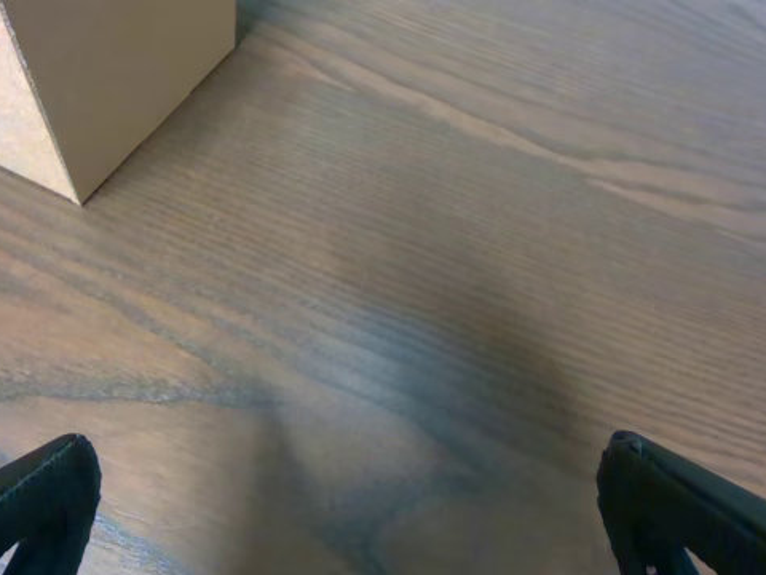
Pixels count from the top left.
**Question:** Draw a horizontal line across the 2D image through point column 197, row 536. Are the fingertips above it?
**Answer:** Yes.

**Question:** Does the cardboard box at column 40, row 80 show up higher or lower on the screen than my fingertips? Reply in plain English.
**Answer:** The cardboard box at column 40, row 80 is higher in the photo.

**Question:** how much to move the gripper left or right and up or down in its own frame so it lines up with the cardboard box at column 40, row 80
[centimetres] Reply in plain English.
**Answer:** The gripper should go 10.2 cm left and 6.2 cm up.

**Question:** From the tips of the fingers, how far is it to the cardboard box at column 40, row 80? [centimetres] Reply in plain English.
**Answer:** roughly 16.5 cm

